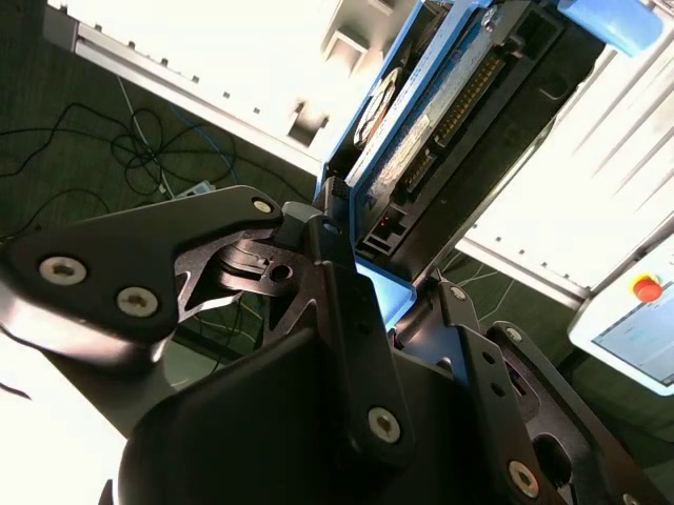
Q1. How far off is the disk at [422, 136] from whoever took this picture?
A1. The disk at [422, 136] sits about 0.130 m away.

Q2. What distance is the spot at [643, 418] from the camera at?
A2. It's roughly 1.838 m from the lens.

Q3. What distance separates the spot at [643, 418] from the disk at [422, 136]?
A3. Roughly 2.314 m in a straight line.

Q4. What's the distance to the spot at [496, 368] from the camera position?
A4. I'd estimate 0.100 m.

